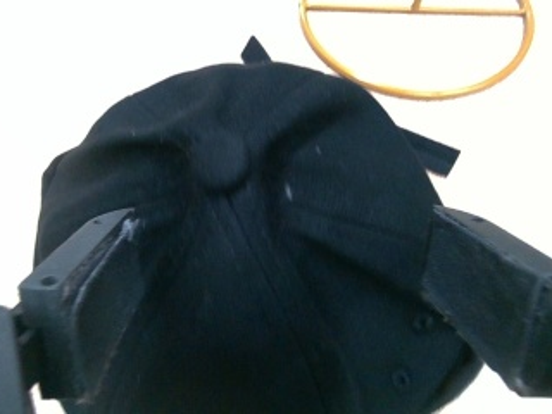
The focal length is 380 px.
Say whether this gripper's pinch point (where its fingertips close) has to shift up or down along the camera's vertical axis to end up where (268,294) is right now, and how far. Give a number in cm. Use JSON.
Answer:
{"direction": "down", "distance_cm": 2.4}

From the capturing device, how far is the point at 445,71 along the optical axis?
25.4 cm

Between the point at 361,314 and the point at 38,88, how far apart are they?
0.840 feet

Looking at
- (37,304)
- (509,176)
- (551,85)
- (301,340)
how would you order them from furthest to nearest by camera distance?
(551,85) > (509,176) > (301,340) > (37,304)

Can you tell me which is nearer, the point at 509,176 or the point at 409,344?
the point at 409,344

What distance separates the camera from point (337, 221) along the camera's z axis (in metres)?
0.146

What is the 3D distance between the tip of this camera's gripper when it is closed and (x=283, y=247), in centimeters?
3.3

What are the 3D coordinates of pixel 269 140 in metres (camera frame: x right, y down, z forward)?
(-0.003, -0.028, 0.160)

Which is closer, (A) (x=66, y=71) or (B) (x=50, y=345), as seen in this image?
(B) (x=50, y=345)

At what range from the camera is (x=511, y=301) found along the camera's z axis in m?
0.076

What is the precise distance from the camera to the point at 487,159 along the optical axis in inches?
9.01

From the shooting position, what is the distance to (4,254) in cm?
20.2

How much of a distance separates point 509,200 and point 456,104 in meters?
0.068

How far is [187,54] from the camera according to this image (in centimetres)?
25.9

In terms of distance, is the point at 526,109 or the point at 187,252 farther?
the point at 526,109

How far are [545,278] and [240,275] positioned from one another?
9.3cm

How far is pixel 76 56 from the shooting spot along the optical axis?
25.9 cm

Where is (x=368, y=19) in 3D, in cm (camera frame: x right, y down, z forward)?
(6.5, -13.3, 27.2)

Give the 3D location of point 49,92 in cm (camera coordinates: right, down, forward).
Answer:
(-15.8, -8.0, 24.7)

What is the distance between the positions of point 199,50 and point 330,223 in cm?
18.1

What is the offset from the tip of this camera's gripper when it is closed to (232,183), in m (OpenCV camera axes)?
(-0.017, -0.017, 0.036)

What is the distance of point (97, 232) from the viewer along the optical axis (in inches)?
3.29

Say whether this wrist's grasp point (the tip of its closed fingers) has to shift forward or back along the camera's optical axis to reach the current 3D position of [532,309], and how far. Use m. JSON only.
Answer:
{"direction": "back", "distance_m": 0.043}

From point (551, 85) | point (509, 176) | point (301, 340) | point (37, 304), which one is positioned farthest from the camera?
point (551, 85)

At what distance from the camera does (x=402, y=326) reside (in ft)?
0.460

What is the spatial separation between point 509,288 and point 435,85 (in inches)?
8.08

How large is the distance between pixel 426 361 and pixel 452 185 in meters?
0.117
